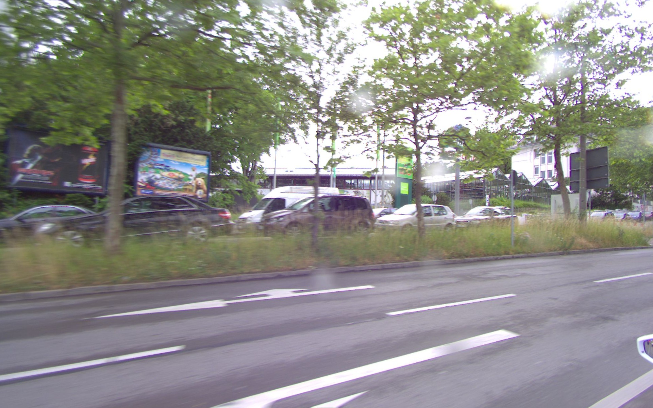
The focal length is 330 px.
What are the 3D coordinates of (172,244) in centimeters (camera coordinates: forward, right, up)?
(785, -367, -85)

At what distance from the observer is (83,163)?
1645 cm

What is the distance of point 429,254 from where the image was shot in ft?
34.6

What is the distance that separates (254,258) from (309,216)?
324 centimetres

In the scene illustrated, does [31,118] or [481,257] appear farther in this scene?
[31,118]

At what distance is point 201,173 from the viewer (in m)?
19.6

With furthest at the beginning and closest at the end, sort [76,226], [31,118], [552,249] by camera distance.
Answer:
[31,118] → [552,249] → [76,226]

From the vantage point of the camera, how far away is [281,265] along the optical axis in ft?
27.2

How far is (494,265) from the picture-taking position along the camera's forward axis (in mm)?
9678

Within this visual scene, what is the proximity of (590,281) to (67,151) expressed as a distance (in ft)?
68.2

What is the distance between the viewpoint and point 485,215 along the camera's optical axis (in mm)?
14401

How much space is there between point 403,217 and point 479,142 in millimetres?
3775

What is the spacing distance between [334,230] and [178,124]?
13.1m

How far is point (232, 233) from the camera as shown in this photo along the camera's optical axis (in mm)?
8194

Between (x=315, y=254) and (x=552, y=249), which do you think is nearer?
(x=315, y=254)

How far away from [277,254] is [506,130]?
14587 millimetres

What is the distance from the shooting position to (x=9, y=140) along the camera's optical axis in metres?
14.9

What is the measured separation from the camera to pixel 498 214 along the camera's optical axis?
1334cm

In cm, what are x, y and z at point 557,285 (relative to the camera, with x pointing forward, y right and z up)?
(707, 483, -159)

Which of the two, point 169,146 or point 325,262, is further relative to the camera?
point 169,146

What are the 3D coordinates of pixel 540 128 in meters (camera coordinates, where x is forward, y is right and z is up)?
(15.53, 9.80, 3.46)

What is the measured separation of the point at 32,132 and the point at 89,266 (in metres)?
13.0

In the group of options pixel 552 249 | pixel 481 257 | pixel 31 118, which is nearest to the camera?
pixel 481 257
